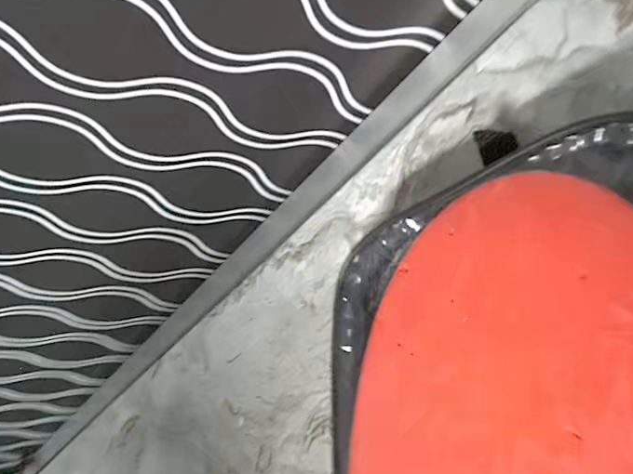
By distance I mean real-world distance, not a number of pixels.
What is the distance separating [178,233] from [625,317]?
1.056 feet

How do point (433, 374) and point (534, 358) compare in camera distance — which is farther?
point (433, 374)

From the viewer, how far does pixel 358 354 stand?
9.85 inches

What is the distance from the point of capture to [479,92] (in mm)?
238

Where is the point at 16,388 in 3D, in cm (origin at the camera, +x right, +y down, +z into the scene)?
(-24.0, 12.2, 61.6)

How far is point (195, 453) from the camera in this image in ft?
1.36

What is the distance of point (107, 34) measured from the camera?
29.1cm

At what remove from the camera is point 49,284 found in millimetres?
469

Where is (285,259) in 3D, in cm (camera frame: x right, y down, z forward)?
(-1.3, 1.2, 34.8)

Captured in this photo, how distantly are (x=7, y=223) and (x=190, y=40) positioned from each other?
0.17 m

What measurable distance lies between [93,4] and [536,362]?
212 millimetres

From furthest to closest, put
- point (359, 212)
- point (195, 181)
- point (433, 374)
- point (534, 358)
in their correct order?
point (195, 181) → point (359, 212) → point (433, 374) → point (534, 358)

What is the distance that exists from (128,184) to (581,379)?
285mm

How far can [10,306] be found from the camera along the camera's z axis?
49.1 cm

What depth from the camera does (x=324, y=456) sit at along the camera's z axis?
299 millimetres

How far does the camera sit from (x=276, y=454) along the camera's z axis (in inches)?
13.18

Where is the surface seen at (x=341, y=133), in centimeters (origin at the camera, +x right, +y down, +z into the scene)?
(1.6, -5.1, 34.8)

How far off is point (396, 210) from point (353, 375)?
68mm

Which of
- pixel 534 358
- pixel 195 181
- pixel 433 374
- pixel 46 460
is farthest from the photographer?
pixel 46 460

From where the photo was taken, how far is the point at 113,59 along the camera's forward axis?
30.1cm

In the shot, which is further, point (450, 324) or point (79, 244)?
point (79, 244)

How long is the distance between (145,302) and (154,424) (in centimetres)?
8.5

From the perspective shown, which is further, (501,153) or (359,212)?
(359,212)
